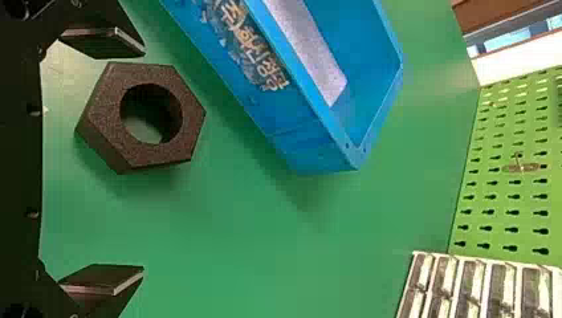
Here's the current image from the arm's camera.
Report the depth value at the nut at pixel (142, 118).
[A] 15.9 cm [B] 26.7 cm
[B]
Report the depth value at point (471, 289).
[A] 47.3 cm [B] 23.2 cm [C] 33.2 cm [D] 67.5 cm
[A]
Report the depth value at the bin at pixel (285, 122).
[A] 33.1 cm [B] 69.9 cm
[A]
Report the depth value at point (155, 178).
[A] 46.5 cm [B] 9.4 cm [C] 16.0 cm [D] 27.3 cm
[D]
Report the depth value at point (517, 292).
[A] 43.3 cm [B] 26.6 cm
[A]
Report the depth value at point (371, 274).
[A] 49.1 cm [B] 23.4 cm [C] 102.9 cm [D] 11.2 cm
[A]
